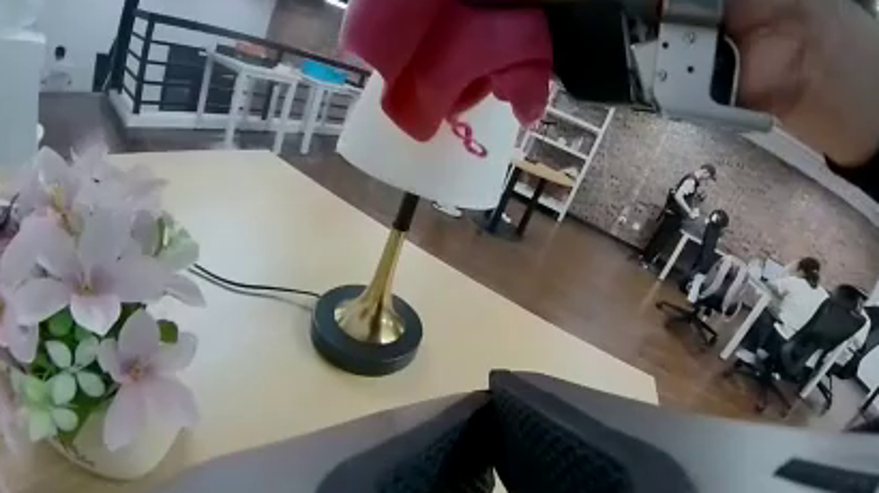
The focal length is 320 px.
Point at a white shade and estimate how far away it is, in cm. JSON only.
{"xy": [444, 170], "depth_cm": 24.1}
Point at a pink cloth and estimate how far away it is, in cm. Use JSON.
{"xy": [438, 50], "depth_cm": 17.3}
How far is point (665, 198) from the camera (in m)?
4.250
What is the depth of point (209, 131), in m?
2.481
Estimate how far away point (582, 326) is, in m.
2.192
